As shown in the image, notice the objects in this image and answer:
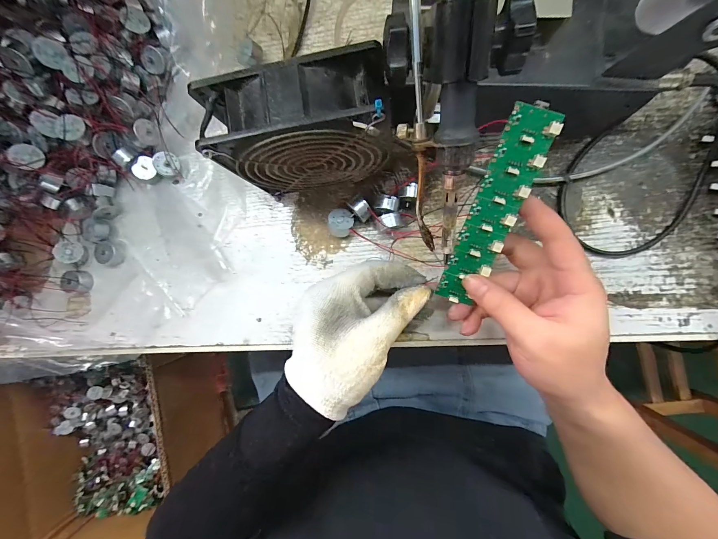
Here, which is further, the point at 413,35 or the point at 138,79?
the point at 138,79

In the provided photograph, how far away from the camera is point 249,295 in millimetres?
299

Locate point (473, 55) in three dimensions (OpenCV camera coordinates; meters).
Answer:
(0.052, -0.097, 0.137)

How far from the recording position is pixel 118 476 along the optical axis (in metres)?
0.565

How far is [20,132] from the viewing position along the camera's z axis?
0.919ft

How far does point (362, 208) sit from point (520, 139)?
0.423ft

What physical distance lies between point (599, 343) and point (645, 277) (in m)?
0.115

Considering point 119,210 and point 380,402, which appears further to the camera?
point 380,402

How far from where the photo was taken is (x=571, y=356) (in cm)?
19.1

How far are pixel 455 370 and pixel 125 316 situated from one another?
0.376 meters

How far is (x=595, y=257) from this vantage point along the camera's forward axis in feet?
0.859

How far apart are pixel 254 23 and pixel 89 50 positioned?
15.0 centimetres

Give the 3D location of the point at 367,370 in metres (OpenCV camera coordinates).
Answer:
(0.006, 0.068, 0.205)

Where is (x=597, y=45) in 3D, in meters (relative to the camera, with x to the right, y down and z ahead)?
(0.160, -0.150, 0.202)

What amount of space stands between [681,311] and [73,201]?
56.5 centimetres

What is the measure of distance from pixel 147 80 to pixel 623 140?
44.2 cm

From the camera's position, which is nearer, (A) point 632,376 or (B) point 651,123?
(B) point 651,123

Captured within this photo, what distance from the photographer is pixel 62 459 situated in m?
0.548

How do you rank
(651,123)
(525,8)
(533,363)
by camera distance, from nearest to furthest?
1. (525,8)
2. (533,363)
3. (651,123)

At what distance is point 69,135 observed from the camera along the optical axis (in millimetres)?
261

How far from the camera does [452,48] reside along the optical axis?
0.136m

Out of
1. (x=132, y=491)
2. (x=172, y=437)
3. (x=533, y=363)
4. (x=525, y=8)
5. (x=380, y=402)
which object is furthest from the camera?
(x=132, y=491)

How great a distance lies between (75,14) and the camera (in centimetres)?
28.2
